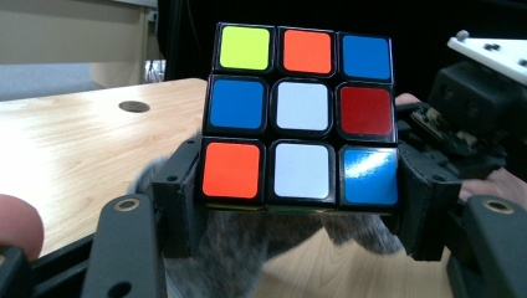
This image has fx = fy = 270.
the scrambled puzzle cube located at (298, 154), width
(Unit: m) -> Side to side, the width of the scrambled puzzle cube located at (298, 154) is about 0.061 metres.
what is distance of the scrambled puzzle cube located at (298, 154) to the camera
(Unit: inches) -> From where the picture was taken, the scrambled puzzle cube located at (298, 154) is about 3.3 inches away.
